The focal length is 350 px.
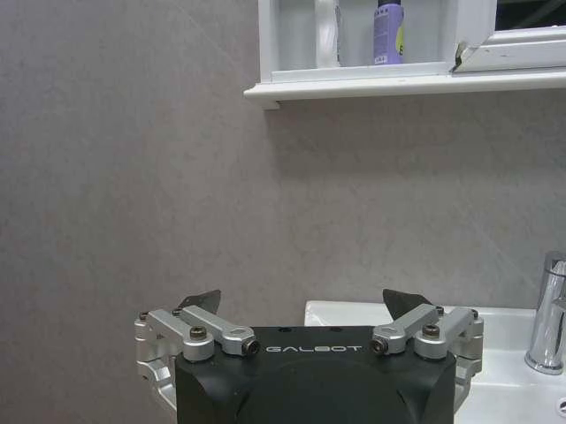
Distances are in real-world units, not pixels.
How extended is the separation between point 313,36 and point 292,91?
0.170 metres

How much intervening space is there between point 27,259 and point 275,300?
57.1 centimetres

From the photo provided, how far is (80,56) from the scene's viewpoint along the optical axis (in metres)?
0.678

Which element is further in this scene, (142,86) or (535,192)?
(142,86)

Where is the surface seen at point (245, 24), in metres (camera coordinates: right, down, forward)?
(-0.069, -0.344, 0.615)

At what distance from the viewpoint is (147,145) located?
68.5 cm

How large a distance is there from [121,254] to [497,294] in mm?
742

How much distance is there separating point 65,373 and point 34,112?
0.596m

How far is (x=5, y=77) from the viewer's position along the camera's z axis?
28.05 inches

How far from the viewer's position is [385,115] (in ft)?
1.976

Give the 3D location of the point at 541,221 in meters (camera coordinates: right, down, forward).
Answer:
(0.441, 0.007, 0.591)

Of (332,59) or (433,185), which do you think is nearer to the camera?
(332,59)

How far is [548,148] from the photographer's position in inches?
22.42

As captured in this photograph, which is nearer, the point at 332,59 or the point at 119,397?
the point at 332,59

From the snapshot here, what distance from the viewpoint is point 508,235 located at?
1.980 ft

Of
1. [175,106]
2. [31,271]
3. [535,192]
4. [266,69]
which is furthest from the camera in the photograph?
[31,271]

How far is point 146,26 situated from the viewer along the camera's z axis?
64.6 cm

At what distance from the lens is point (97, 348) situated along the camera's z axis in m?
0.788

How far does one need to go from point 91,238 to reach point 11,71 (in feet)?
1.243

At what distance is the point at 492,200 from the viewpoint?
59.8cm

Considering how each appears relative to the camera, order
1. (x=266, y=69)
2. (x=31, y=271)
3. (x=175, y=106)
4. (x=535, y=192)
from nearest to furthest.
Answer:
1. (x=266, y=69)
2. (x=535, y=192)
3. (x=175, y=106)
4. (x=31, y=271)

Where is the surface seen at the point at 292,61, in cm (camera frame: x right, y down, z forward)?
(1.4, -27.5, 61.0)

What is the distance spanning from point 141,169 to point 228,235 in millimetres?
220
